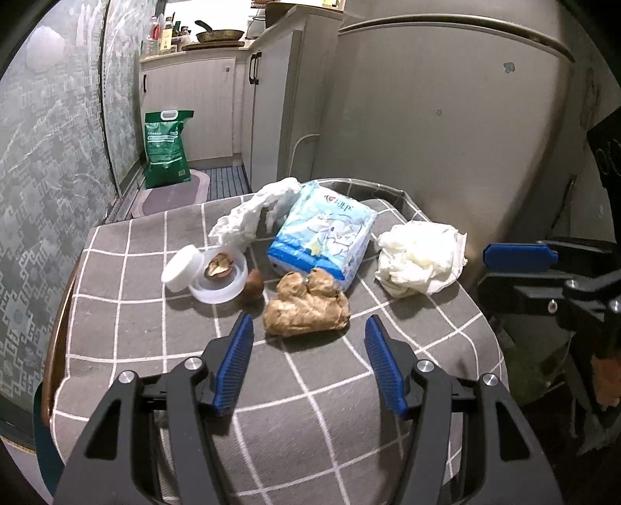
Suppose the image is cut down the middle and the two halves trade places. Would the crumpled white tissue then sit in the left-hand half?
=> yes
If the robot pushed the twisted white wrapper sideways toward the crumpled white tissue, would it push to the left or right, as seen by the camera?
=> right
